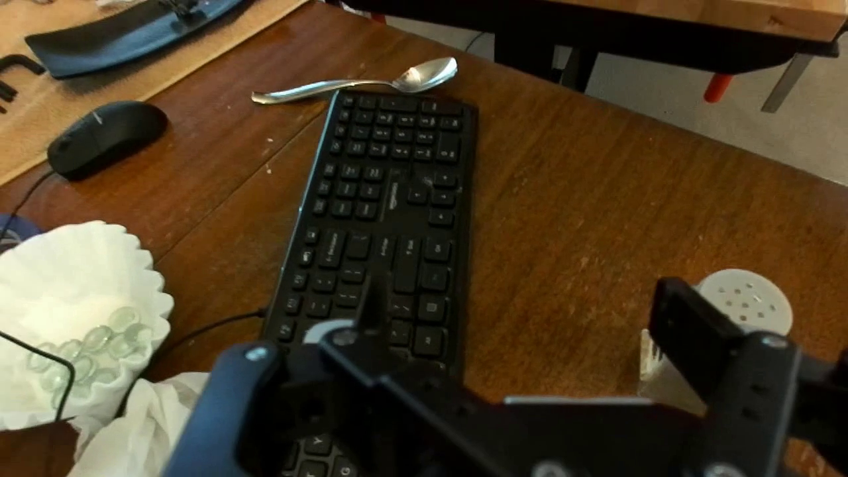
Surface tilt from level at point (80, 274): 77 deg
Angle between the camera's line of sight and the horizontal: 56 deg
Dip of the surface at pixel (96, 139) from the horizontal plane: 21 deg
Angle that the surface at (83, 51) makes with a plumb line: 80 deg
